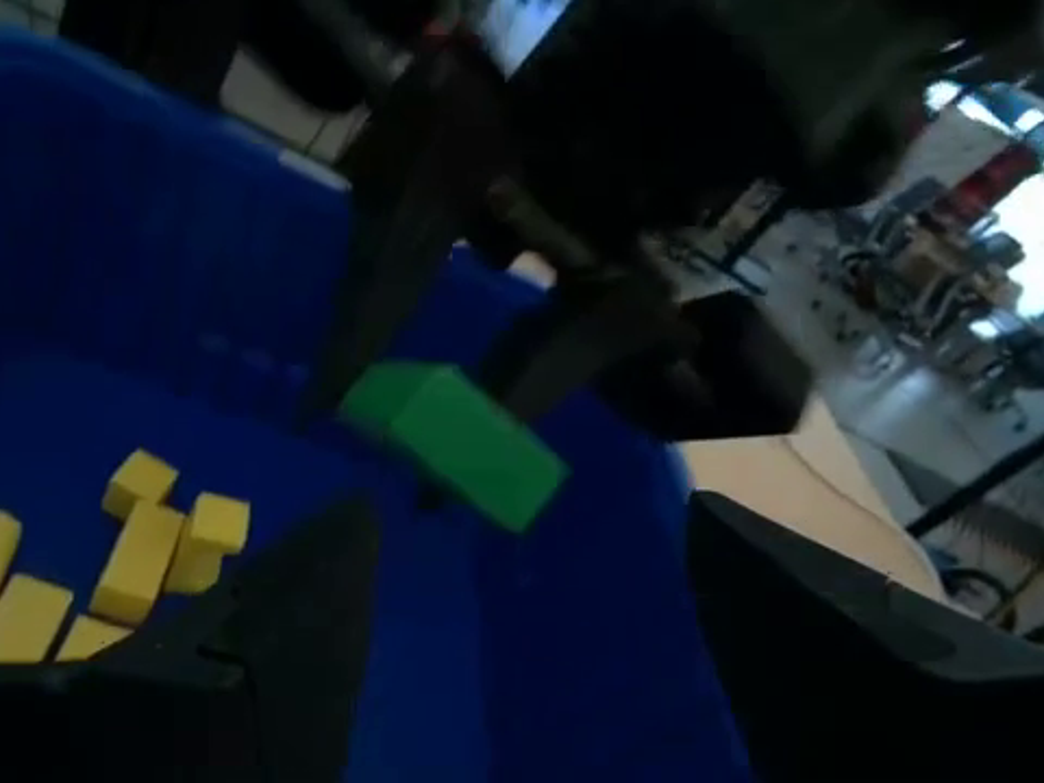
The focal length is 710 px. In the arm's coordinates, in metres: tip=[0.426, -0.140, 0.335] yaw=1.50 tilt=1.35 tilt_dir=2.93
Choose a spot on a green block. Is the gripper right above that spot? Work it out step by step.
Green block: at (453, 446)
Spot straight below the gripper: below the picture
Gap right in the picture ≈ -0.009 m
Gap up in the picture ≈ 0.017 m
Picture right, in the arm's axes = (cos(yaw), sin(yaw)) = (cos(1.50), sin(1.50)) = (0.071, 0.997)
Picture up, in the arm's axes = (-sin(yaw), cos(yaw)) = (-0.997, 0.071)
Move = gap right × picture right + gap up × picture up = -0.009 × (0.071, 0.997) + 0.017 × (-0.997, 0.071) = (-0.018, -0.008) m
New position = tip + move = (0.426, -0.140) + (-0.018, -0.008) = (0.408, -0.148) m
Length of the move = √((-0.018)² + (-0.008)²) = 0.01970 m
Lined up (within 0.02 m)? 0.01970 < 0.02, so yes
